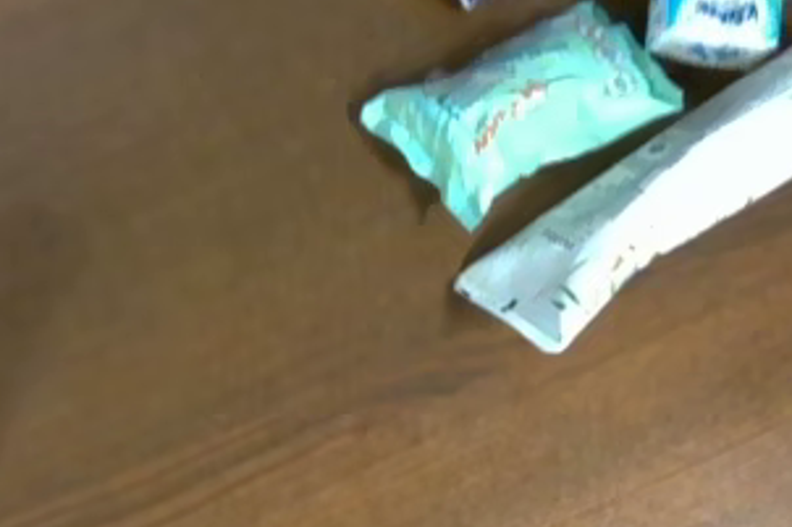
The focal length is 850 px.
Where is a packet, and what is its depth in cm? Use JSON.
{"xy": [562, 90], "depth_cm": 36.5}
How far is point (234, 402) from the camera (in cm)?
38.8
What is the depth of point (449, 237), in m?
0.400
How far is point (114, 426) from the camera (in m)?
0.389
